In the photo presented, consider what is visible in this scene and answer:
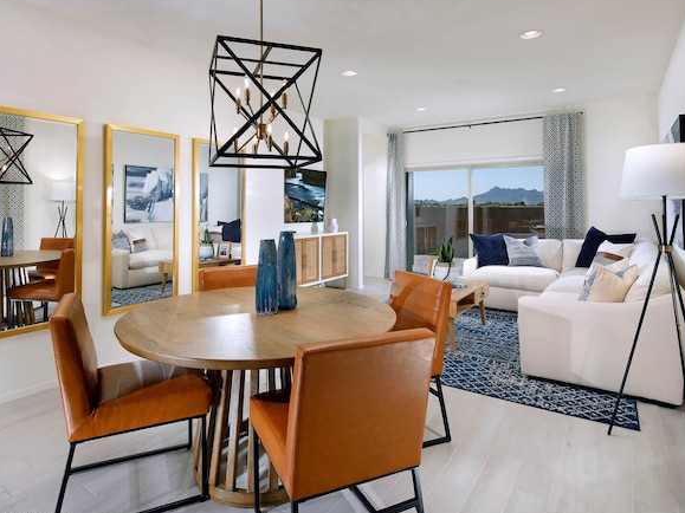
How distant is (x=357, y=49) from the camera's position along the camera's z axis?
3822mm

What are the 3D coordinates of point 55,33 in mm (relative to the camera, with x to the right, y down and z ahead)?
(-1925, -1491, 2972)

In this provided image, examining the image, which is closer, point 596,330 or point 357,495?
point 357,495

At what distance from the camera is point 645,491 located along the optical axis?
1.88 m

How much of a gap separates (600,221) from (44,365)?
6283mm

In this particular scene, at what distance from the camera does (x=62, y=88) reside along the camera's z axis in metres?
3.01

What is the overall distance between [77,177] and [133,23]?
1.19 meters

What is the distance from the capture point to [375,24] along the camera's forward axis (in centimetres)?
333

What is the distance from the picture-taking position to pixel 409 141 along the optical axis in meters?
7.34

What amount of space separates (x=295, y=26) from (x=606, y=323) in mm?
2988

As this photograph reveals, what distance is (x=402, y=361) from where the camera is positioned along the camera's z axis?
1299mm

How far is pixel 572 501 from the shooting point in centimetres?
181

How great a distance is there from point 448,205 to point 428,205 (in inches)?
14.3

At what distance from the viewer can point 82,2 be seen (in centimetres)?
287

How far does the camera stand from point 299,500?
1.26 m

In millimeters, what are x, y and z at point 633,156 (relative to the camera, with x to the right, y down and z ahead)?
(1586, -544, 2436)

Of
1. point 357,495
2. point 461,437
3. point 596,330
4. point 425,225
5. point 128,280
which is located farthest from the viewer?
point 425,225

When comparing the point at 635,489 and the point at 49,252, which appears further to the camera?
the point at 49,252

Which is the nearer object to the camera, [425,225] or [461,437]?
[461,437]

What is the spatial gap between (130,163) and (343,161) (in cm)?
381

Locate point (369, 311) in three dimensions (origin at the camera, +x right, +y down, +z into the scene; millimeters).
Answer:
(127, 258, 2059)

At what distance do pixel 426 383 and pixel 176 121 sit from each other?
3.30m

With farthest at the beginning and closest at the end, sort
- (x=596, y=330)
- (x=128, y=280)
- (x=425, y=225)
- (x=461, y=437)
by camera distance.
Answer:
(x=425, y=225) → (x=128, y=280) → (x=596, y=330) → (x=461, y=437)
